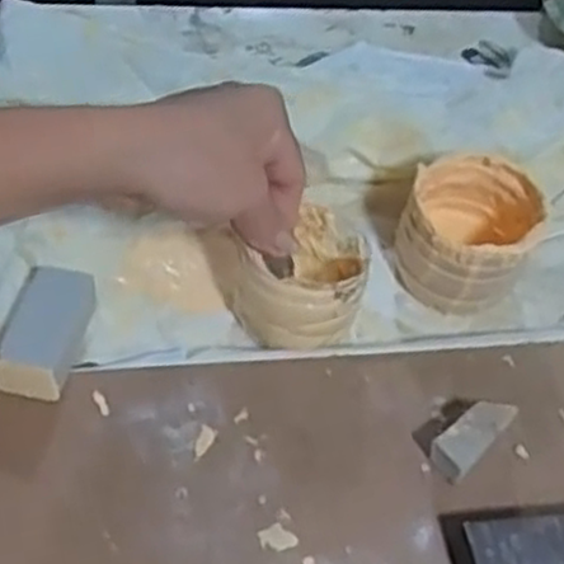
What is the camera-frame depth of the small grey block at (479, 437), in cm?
45.3
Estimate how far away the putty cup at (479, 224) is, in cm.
51.7
